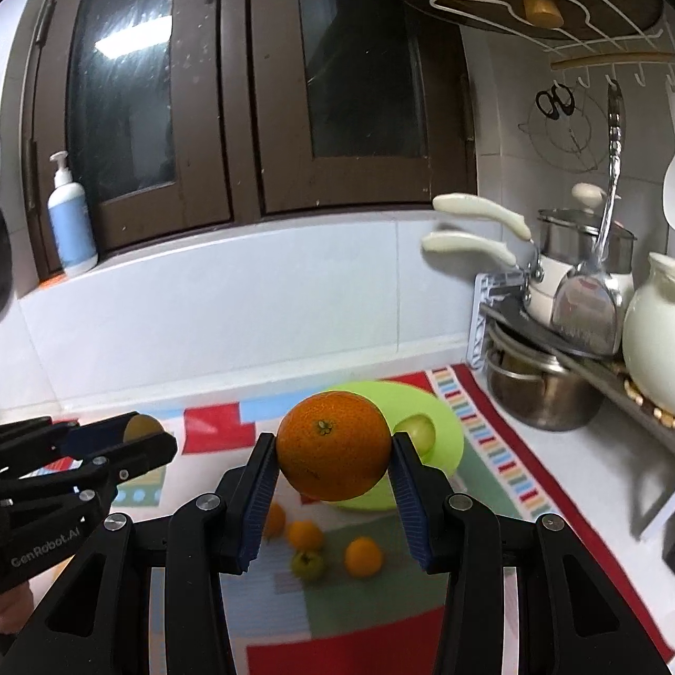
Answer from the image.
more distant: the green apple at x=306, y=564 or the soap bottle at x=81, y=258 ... The soap bottle
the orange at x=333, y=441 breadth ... 40 mm
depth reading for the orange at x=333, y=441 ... 101 mm
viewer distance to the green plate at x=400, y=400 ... 441 mm
